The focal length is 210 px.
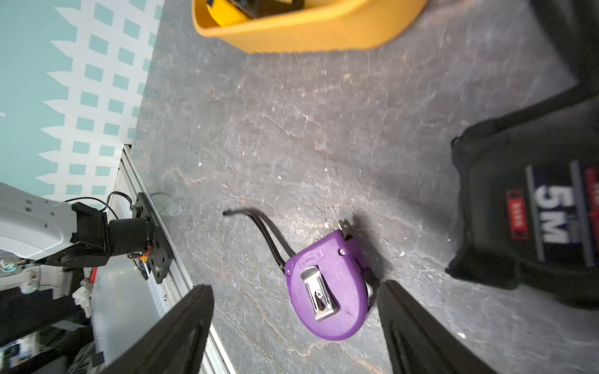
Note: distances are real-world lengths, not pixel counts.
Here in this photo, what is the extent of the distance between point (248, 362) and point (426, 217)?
24.7 centimetres

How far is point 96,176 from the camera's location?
0.583 metres

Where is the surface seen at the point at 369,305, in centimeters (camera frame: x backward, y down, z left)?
(-14.8, 8.2, -5.3)

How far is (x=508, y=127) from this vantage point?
12.3 cm

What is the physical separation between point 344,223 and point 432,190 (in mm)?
70

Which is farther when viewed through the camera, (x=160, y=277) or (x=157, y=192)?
(x=157, y=192)

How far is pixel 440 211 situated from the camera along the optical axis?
0.465 ft

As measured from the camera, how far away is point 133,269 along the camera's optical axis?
1.603 feet

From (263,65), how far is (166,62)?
312 millimetres

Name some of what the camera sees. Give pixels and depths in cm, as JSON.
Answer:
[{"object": "purple tape measure", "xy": [327, 292], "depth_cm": 15.7}, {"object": "black tape measure", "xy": [531, 221], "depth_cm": 8.9}]

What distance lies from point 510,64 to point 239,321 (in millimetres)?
327

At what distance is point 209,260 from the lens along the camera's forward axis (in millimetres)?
304

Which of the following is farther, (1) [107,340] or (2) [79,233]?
(1) [107,340]

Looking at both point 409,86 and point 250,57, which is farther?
point 250,57

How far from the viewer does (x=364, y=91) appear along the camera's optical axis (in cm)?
17.8

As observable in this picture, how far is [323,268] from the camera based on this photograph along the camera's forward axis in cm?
16.2

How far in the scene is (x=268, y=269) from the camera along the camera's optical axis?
0.767 feet

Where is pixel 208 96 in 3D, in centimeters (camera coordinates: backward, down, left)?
(-33.1, -12.4, 13.6)
